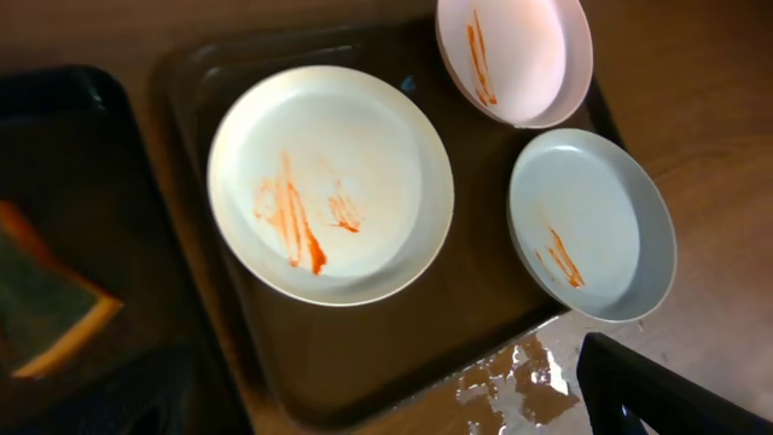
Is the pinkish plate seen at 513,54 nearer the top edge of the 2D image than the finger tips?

yes

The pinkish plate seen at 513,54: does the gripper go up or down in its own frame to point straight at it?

up

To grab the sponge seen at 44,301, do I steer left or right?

left

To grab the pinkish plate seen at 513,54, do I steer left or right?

right

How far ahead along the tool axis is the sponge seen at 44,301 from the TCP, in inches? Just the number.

4.0

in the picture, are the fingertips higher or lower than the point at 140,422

higher

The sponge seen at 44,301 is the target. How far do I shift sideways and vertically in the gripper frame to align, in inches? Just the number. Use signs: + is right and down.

[-7.5, 2.5]

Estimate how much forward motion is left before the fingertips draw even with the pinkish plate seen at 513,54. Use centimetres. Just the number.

35.7

